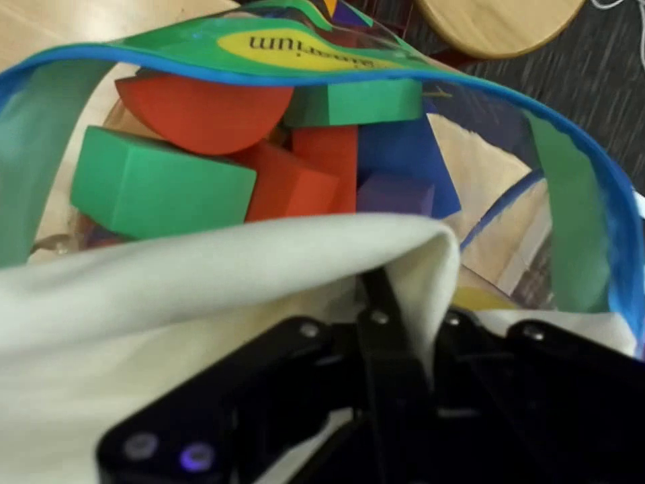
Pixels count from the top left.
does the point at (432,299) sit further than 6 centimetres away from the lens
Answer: Yes.
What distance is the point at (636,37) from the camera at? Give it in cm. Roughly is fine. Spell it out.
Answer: One hundred sixty-five centimetres.
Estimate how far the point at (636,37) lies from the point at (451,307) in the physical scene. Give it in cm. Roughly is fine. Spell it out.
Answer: One hundred ninety-two centimetres.
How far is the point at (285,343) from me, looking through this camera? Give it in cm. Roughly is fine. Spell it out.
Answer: Eleven centimetres.
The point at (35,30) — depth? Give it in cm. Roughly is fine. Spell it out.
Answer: Thirty-eight centimetres.
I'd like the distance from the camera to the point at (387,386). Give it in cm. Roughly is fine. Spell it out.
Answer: Nine centimetres.
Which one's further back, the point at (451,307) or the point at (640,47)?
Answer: The point at (640,47).
